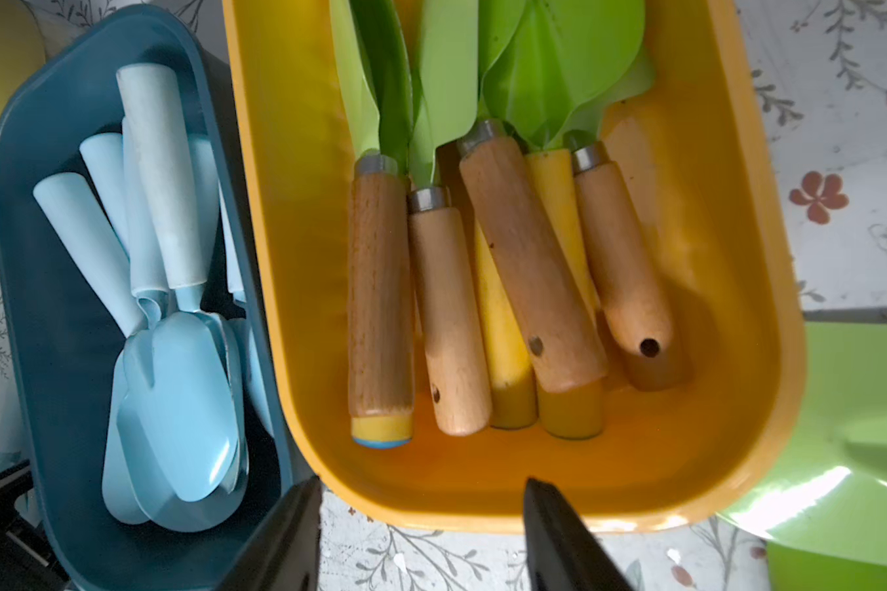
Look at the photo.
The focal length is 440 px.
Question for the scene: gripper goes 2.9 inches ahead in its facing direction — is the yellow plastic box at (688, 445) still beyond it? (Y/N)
N
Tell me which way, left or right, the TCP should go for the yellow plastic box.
right
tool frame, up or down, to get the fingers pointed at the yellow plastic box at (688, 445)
down
